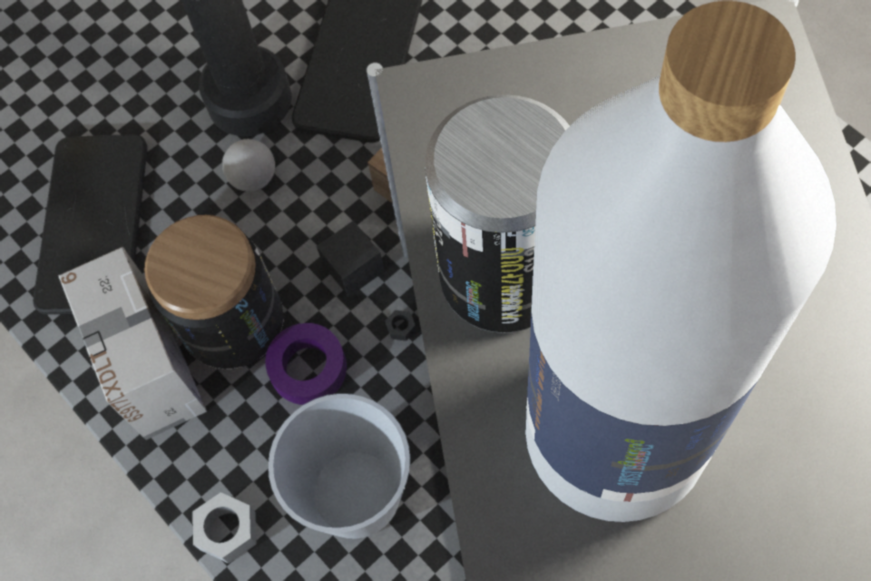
[INFO] the can at pixel (489, 205) distance from viewpoint (cm): 47.0
[INFO] the box at pixel (131, 345) distance from lens (cm): 75.2
[INFO] closest to lens, the nut at pixel (400, 317) or the bottle at pixel (670, 265): bottle
